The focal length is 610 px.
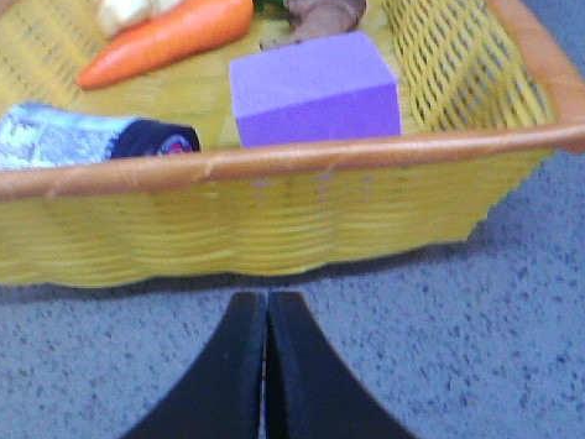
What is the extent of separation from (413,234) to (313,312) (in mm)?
49

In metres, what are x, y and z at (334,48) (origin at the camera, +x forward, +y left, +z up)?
(0.250, -0.017, 0.071)

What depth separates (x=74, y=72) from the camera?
0.405 m

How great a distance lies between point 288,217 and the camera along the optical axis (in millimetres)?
208

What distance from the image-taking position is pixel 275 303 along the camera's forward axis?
107 mm

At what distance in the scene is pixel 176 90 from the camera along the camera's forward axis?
39.1 cm

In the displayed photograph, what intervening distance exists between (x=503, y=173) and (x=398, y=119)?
49 millimetres

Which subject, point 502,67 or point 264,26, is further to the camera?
point 264,26

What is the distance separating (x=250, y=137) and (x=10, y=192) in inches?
3.41

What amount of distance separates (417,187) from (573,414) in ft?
0.277

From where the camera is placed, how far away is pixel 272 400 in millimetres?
96

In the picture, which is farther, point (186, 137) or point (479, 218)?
point (186, 137)

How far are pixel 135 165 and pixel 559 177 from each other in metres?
0.198

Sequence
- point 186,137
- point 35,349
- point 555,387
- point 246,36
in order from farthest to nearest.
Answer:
point 246,36 → point 186,137 → point 35,349 → point 555,387

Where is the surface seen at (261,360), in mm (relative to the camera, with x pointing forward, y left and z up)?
(89, 5, -20)

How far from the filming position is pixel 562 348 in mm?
216

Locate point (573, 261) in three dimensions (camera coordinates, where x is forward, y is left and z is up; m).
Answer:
(0.244, -0.109, -0.016)

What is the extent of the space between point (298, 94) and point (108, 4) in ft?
0.739

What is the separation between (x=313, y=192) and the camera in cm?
19.5

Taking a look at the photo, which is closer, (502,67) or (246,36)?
(502,67)

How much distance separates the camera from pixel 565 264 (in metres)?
0.243

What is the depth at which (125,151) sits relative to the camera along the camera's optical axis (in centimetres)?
24.2

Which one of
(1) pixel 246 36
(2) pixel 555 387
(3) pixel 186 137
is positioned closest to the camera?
(2) pixel 555 387
